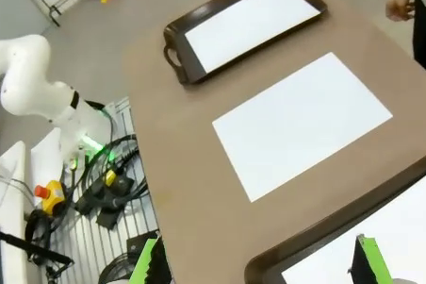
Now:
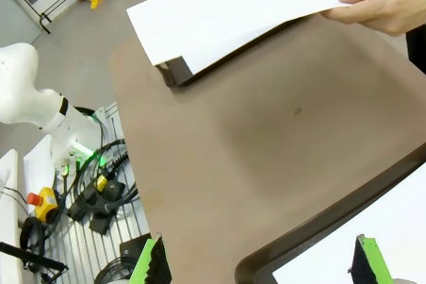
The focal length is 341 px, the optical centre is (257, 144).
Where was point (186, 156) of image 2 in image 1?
[197, 154]
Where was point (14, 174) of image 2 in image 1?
[21, 165]
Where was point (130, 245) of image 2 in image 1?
[137, 241]
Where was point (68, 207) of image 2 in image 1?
[75, 200]
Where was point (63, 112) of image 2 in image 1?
[74, 106]
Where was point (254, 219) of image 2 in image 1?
[265, 219]
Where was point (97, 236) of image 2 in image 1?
[104, 231]
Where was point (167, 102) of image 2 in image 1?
[179, 99]
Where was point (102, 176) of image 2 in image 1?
[111, 171]
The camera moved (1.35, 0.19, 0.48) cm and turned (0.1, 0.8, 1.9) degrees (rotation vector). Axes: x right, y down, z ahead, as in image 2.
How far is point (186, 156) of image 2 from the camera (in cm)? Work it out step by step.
Same point in image 1: (197, 154)
Lens distortion: small
With the camera's turn undone = (197, 154) rotated by (-0.1, -0.8, -1.9) degrees = (192, 157)
Parallax in x = 192 − 186 = 6 px, too small to triangulate
Depth by eye ≈ 67.2 cm
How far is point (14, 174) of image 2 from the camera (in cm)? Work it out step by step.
Same point in image 1: (21, 165)
Lens distortion: too large to triangulate
Depth by eye ≈ 101.8 cm
